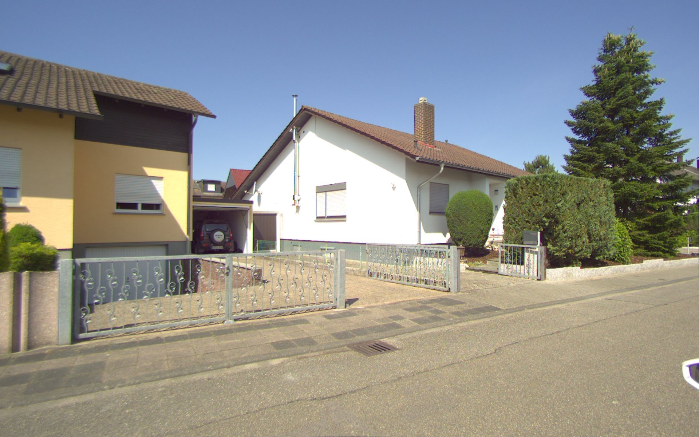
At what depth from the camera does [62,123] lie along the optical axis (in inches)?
350

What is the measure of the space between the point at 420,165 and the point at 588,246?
637 centimetres

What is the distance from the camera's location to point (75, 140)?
1152 centimetres

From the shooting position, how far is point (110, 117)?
12054 millimetres

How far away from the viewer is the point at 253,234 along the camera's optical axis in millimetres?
19716

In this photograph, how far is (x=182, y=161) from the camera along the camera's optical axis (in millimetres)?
13571

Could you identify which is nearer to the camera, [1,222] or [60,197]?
[1,222]

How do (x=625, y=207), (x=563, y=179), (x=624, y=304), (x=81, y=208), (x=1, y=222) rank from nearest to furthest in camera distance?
(x=1, y=222), (x=624, y=304), (x=563, y=179), (x=81, y=208), (x=625, y=207)

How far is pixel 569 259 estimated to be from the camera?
1138cm

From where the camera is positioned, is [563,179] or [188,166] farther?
[188,166]

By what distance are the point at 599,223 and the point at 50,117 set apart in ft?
51.9

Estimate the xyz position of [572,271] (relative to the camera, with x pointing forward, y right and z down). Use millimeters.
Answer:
(10819, 6635, 1461)

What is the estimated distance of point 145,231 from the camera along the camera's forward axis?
42.1 feet

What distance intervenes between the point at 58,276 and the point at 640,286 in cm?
1169

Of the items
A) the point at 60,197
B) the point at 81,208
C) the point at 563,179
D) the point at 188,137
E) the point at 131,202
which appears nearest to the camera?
the point at 60,197

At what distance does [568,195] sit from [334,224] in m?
9.66

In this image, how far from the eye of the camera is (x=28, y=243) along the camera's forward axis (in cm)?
623

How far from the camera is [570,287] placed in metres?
8.36

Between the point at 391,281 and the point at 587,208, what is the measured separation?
709cm

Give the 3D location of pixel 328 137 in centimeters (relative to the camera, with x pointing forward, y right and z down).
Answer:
(1738, -117, -391)

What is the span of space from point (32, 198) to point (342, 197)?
10827 millimetres

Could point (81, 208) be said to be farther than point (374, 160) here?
No

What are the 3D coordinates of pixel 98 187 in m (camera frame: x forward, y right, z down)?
(11.93, -8.43, -1.07)
